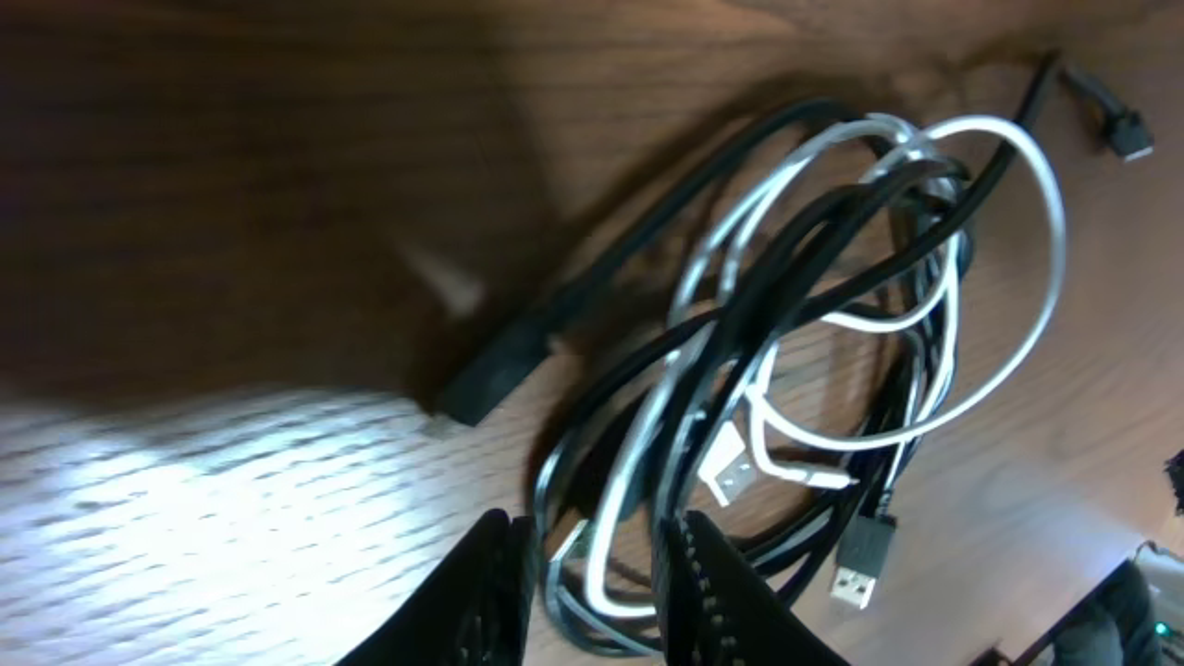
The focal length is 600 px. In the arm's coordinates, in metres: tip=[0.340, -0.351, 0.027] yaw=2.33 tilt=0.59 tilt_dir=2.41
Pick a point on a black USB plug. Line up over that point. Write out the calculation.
Black USB plug: pixel (864, 542)
Spot straight below the gripper: (496, 442)
Offset right in the image ~ 0.116 m
Offset up in the image ~ -0.069 m
Image right, in the arm's axes = (cos(yaw), sin(yaw)) = (cos(2.33), sin(2.33)) = (-0.688, 0.725)
Image up, in the arm's axes = (-sin(yaw), cos(yaw)) = (-0.725, -0.688)
Move = offset right * image right + offset up * image up = 0.116 * (-0.688, 0.725) + (-0.069) * (-0.725, -0.688) = (-0.030, 0.132) m
Goal = tip + move = (0.340, -0.351) + (-0.030, 0.132) = (0.310, -0.219) m
Length of the move = sqrt((-0.030)**2 + 0.132**2) = 0.135 m
Lined up to begin with (within 0.02 m)? 0.135 >= 0.02, so no
